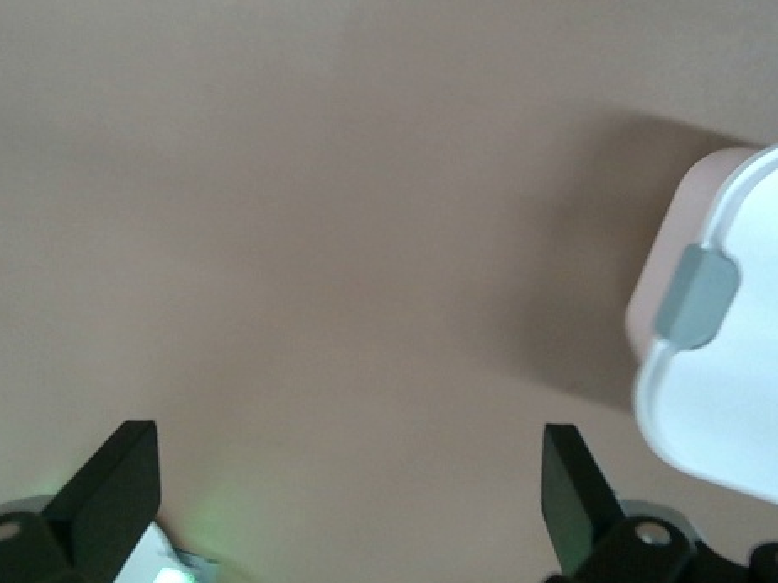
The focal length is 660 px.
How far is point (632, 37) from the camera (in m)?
0.523
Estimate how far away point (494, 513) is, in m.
0.634
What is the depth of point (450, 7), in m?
0.530
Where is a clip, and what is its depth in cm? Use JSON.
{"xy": [698, 299], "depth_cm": 40.4}
